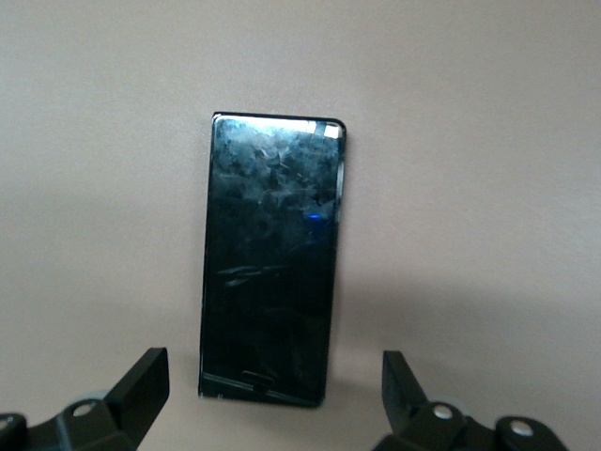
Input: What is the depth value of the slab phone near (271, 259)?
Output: 192 millimetres
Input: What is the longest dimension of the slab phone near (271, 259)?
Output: 152 millimetres
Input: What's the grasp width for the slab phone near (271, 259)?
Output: 70 millimetres
